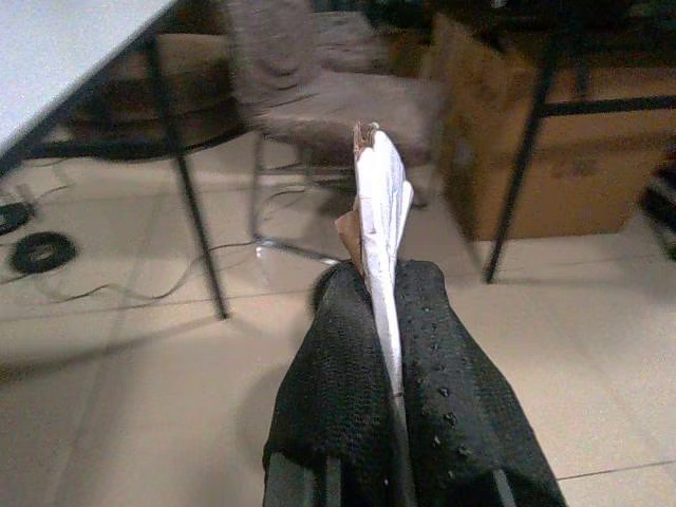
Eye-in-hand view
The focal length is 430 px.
Along the camera's viewing axis, the point at column 146, row 421 is 917 mm out.
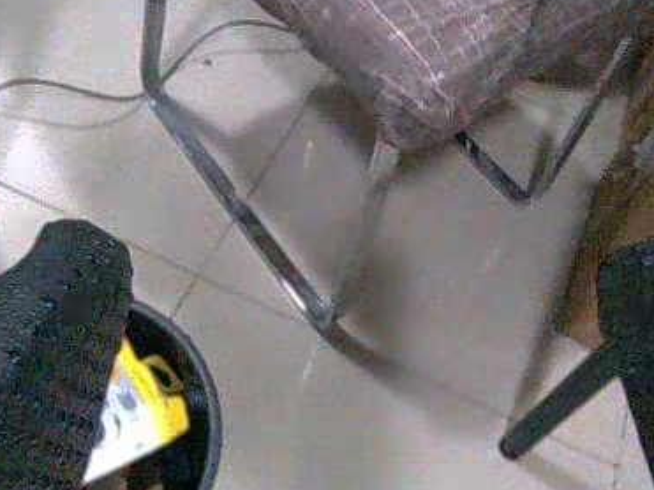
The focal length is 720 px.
Along the camera's viewing axis, the point at column 32, row 96 is 1044 mm out.
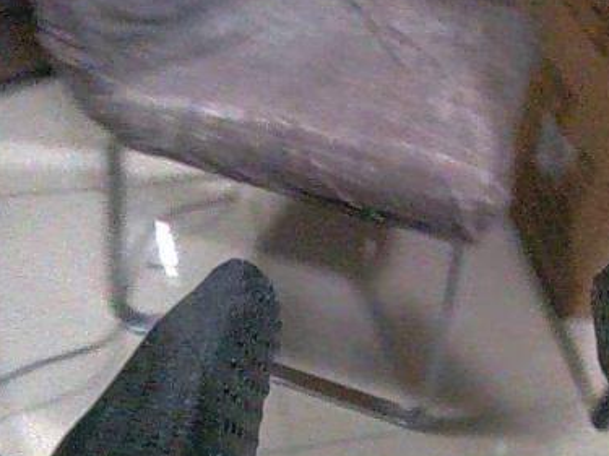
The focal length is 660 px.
Along the camera's viewing axis, the point at column 510, row 122 is 704 mm out.
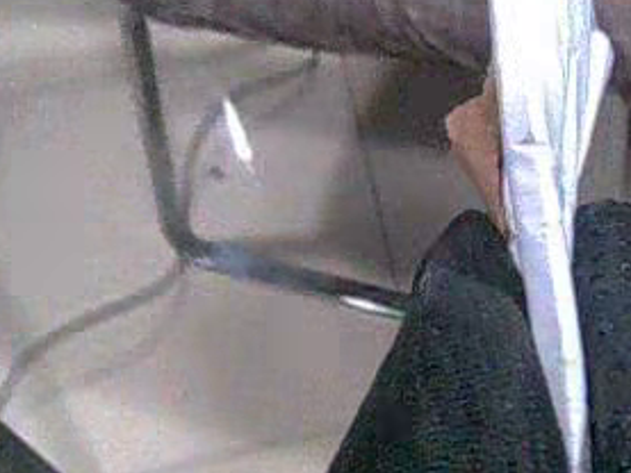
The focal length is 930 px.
Along the camera's viewing axis, the point at column 21, row 362 is 1009 mm out.
